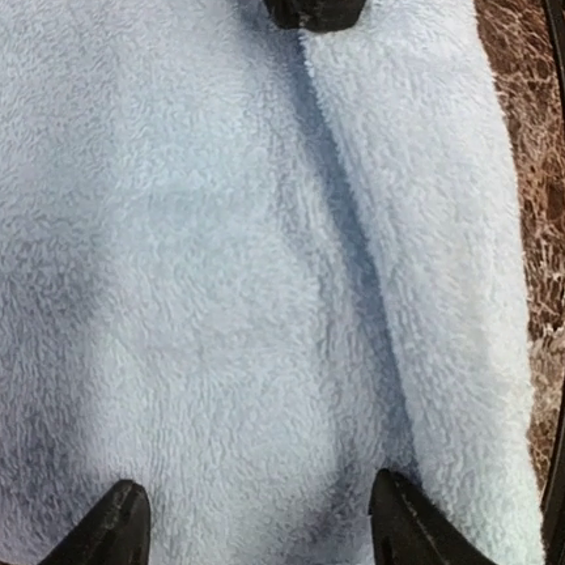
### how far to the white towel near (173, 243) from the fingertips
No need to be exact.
6 centimeters

